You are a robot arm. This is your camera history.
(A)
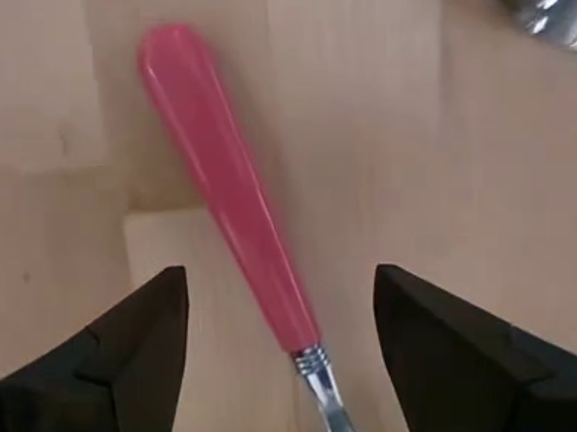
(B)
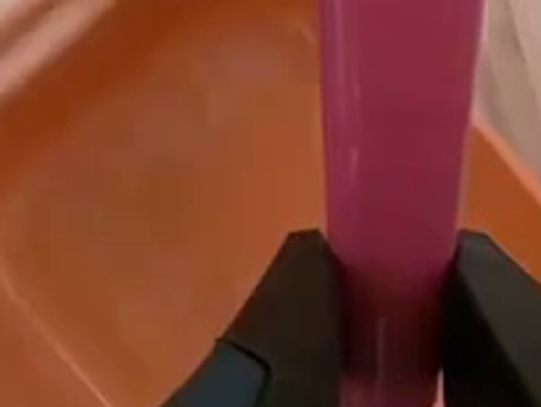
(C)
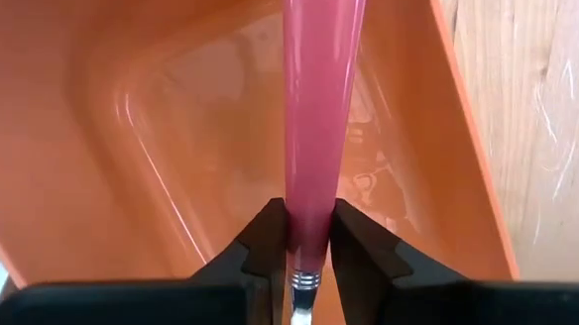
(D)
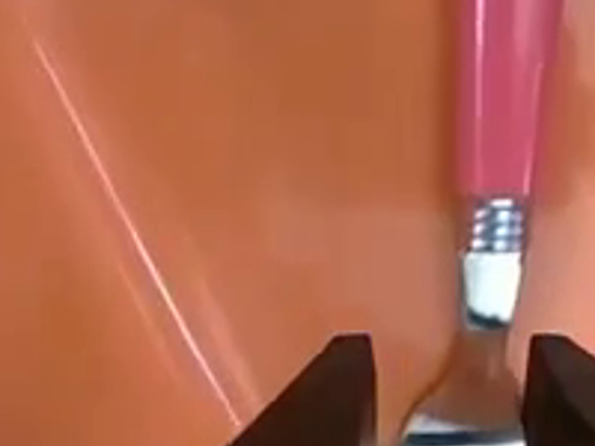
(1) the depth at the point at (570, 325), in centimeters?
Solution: Roughly 15.6 cm
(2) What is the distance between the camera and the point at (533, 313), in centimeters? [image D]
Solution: Roughly 15.5 cm
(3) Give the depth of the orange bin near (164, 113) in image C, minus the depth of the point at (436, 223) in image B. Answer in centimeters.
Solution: 6.8 cm
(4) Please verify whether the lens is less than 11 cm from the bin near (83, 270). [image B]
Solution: No
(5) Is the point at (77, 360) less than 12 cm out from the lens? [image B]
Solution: No
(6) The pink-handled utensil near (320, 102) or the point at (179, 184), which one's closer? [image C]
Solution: The pink-handled utensil near (320, 102)
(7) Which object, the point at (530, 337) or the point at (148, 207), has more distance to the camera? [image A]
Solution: The point at (148, 207)
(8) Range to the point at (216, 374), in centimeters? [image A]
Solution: Roughly 15.2 cm
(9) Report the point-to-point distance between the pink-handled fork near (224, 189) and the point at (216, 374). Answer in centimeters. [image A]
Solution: Roughly 6.2 cm
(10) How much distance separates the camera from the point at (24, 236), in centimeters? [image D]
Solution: Roughly 15.0 cm
